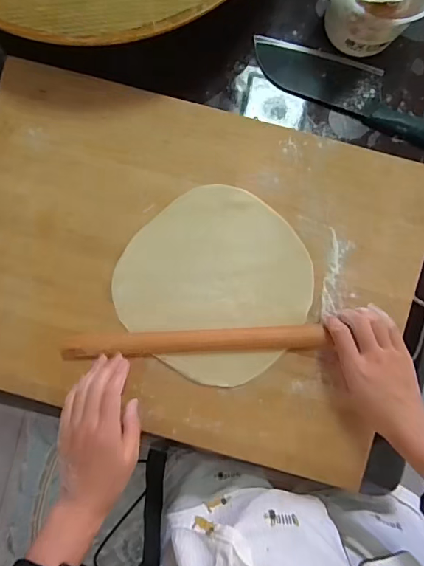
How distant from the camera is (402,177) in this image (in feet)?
1.679

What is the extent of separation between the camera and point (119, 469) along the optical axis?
439 mm

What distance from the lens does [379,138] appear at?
1.772ft

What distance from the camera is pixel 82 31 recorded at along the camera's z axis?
0.396 m

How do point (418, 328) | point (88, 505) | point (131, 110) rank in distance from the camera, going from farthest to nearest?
point (418, 328), point (131, 110), point (88, 505)

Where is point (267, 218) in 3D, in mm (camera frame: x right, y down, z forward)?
(66, -78, 497)

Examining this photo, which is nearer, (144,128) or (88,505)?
(88,505)

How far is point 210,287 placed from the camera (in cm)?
52.1

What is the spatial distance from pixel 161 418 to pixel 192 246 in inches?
8.47

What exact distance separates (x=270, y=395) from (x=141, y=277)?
0.711 ft

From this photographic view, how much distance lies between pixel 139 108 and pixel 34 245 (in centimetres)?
21.6

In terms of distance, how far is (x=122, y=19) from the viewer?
15.57 inches

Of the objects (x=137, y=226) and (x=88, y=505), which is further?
(x=137, y=226)

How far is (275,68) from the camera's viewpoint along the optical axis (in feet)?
1.704

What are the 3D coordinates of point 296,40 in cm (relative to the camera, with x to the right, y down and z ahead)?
(10.9, -31.3, 52.1)

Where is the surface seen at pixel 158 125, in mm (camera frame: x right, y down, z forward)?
(-65, -192, 493)

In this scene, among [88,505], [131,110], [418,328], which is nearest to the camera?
[88,505]

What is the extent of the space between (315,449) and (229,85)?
0.477 meters

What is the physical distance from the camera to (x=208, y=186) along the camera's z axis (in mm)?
502

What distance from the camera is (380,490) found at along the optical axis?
614 mm

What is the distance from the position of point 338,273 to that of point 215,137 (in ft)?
0.741

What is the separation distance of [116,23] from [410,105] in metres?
0.378

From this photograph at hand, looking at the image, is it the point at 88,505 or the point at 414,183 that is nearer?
the point at 88,505
